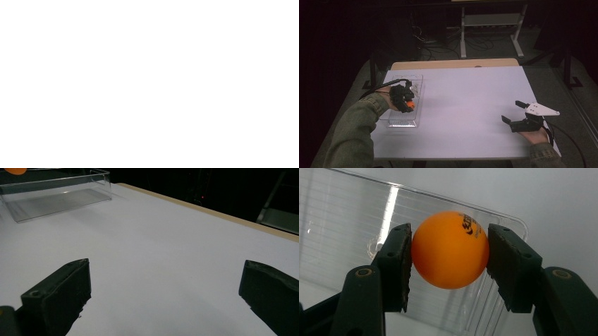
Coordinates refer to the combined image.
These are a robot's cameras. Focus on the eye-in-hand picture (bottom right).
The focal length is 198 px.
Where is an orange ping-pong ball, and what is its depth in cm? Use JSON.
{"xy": [449, 250], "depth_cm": 8.0}
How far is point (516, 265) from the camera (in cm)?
6.9
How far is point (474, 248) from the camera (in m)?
0.08
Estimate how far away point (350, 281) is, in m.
0.06
